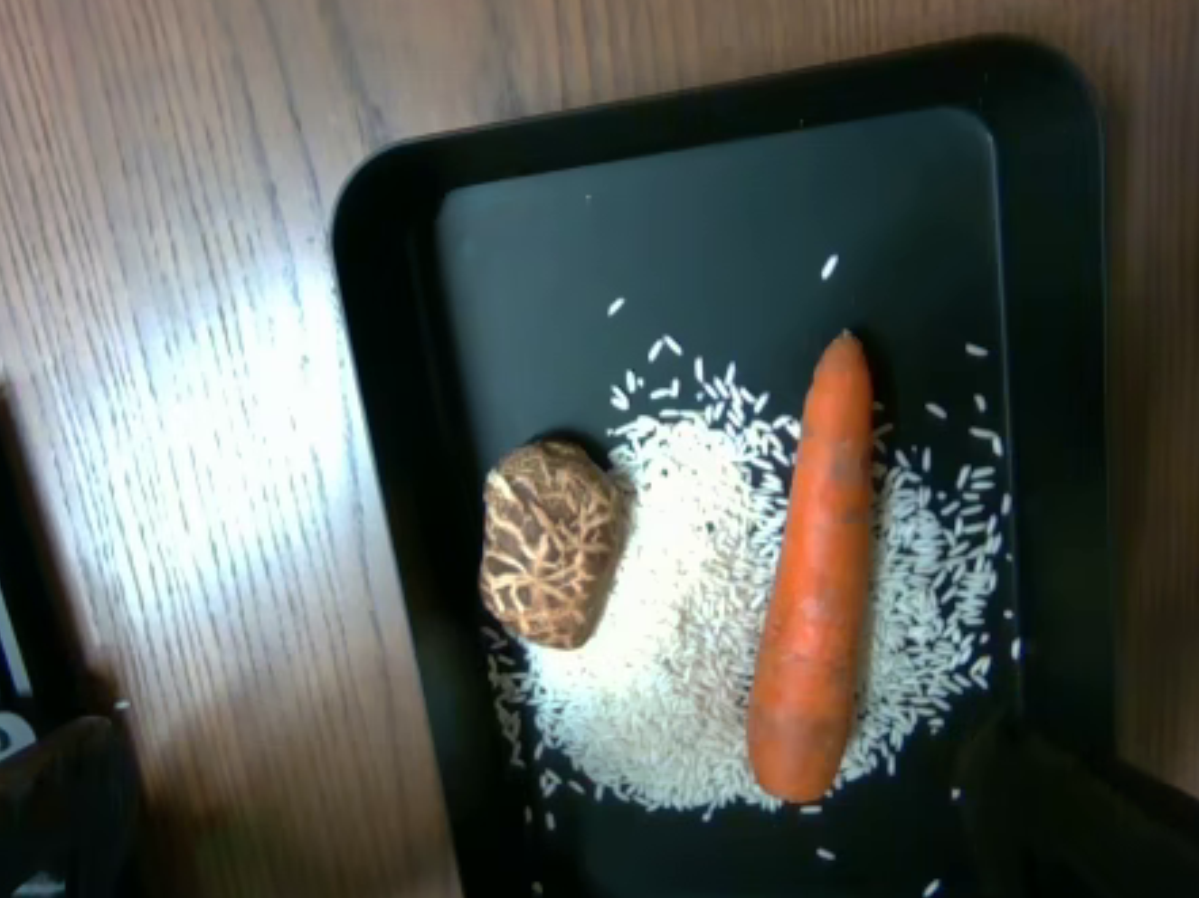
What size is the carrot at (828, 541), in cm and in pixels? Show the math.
Physical size ≈ 13.3 cm
Edge pixels: (786, 798), (861, 348)
Size in the image = √((861 - 786)² + (798 - 348)²) = 456 px
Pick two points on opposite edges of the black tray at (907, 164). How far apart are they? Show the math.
Physical size ≈ 18.9 cm
Edge pixels: (406, 584), (1103, 462)
Size in the image = √((1103 - 406)² + (584 - 462)²) = 708 px
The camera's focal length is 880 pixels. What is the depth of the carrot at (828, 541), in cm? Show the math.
Depth = focal length × physical size / size in the image = 880 × 13.3 / 456 = 25.7 cm
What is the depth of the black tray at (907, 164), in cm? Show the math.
Depth = focal length × physical size / size in the image = 880 × 18.9 / 708 = 23.5 cm
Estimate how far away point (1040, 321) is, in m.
0.23
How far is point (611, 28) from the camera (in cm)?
24.4
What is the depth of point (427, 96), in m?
0.26
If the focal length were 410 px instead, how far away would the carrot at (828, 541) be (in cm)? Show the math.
Depth = focal length × physical size / size in the image = 410 × 13.3 / 456 = 12.0 cm
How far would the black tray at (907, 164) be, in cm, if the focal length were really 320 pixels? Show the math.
Depth = focal length × physical size / size in the image = 320 × 18.9 / 708 = 8.5 cm
